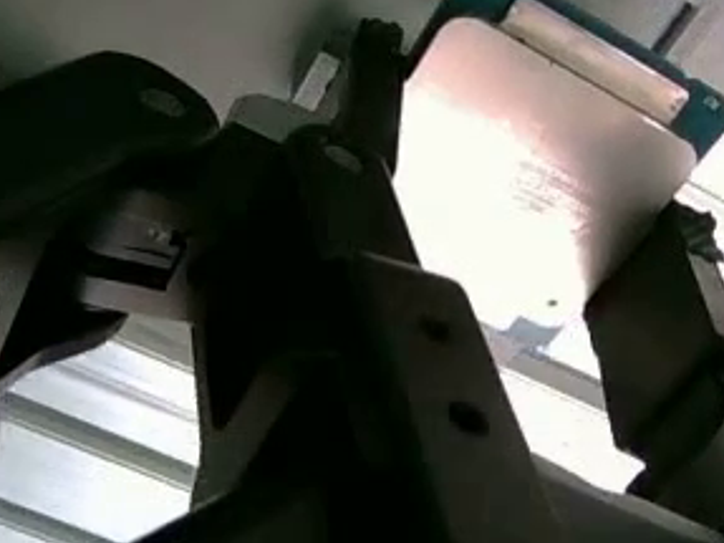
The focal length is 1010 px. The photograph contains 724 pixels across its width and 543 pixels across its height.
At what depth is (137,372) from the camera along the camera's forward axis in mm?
260

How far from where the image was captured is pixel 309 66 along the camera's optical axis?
0.660 ft

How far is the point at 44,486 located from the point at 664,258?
20.4 cm

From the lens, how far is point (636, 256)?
147 mm

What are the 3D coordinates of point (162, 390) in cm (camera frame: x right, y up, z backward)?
(-5.0, -3.0, -26.2)

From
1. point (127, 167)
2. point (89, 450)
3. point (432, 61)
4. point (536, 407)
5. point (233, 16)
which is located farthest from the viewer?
point (89, 450)

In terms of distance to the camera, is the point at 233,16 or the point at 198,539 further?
the point at 233,16

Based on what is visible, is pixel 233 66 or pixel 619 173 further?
pixel 233 66

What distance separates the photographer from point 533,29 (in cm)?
13.2

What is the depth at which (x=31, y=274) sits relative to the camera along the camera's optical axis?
97 millimetres

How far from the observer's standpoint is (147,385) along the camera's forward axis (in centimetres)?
26.2

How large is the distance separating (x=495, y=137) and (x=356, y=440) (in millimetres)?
70

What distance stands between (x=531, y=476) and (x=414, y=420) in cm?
1.0

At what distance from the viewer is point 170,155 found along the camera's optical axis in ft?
0.342

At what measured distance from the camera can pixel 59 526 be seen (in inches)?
11.65

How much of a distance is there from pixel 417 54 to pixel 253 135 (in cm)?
3.1

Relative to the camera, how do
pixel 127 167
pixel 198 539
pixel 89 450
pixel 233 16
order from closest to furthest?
pixel 198 539 → pixel 127 167 → pixel 233 16 → pixel 89 450

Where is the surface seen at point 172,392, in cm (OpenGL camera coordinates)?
(-4.8, -3.1, -26.3)

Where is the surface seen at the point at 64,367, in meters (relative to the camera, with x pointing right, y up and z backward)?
(-0.075, -0.024, -0.262)

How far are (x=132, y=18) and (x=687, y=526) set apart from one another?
0.151 meters

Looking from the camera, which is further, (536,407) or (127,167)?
(536,407)

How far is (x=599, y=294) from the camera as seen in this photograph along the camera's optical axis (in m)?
0.154

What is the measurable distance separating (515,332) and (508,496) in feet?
0.289
